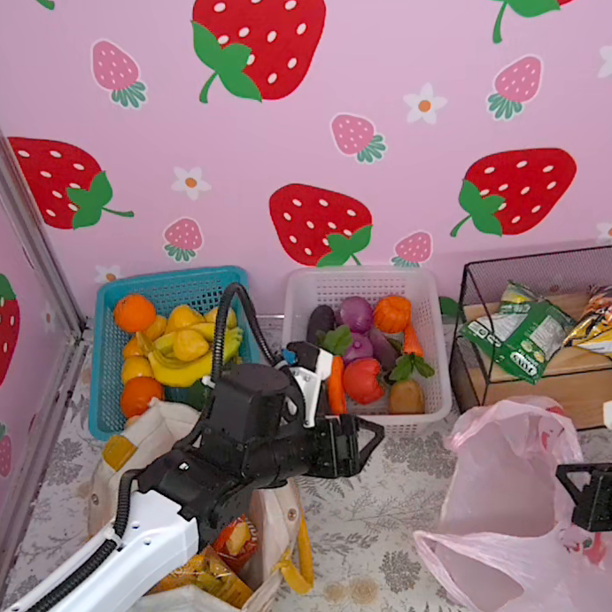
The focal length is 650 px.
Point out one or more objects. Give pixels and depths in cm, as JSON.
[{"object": "orange toy pumpkin", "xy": [393, 313], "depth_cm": 116.7}, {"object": "yellow toy lemon", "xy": [189, 346], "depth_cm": 109.5}, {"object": "orange toy tangerine", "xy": [135, 313], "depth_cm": 114.8}, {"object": "green snack packet", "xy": [524, 336], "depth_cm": 93.6}]
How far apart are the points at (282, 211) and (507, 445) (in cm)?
54.1
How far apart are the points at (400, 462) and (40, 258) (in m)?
0.715
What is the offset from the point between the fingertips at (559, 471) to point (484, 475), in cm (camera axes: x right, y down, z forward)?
-5.5, 2.8, 16.7
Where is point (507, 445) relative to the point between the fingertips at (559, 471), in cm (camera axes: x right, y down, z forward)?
-1.7, -1.2, 18.9
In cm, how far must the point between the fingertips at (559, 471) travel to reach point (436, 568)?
19.4
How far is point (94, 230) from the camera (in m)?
1.121
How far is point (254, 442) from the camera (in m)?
0.605
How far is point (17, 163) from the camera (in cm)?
102.0
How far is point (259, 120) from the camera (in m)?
0.964
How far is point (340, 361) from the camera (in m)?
1.105
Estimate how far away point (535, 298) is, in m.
0.988
